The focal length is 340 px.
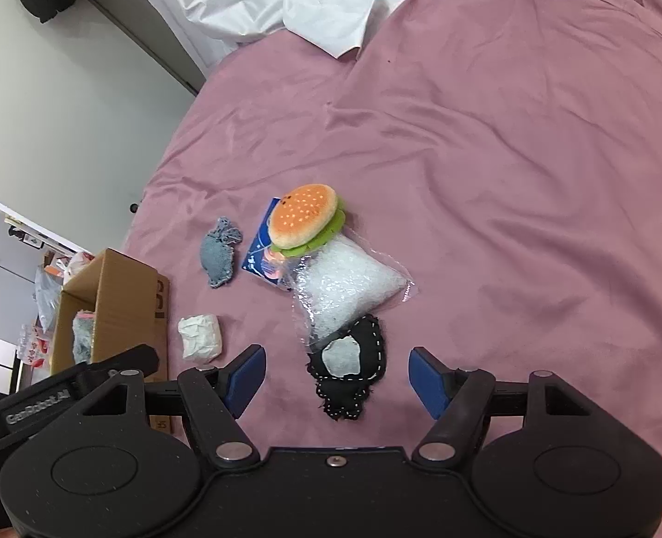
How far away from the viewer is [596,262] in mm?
162

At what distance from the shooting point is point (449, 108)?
267mm

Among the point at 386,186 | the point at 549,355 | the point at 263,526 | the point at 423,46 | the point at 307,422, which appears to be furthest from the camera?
the point at 423,46

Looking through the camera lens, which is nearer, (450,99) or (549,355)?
(549,355)

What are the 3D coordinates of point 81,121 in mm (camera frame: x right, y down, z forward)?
(-1048, -615, 1067)

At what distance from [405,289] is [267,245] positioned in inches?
4.93

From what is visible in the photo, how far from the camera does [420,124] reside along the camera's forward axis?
0.278m

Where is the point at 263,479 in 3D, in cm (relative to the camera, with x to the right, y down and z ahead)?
(-1.2, 3.6, 5.0)

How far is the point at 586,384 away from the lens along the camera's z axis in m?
0.149

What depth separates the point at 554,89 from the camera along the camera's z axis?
225 mm

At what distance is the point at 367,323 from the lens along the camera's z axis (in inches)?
8.87

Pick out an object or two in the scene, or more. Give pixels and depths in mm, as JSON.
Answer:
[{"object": "bead bag", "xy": [346, 283], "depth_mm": 228}]

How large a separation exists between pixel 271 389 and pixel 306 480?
223 millimetres

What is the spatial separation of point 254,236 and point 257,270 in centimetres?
5.6

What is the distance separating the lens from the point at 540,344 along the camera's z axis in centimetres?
17.0

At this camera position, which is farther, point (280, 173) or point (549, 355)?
point (280, 173)

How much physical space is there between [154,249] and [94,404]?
416 mm

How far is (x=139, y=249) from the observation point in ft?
1.512
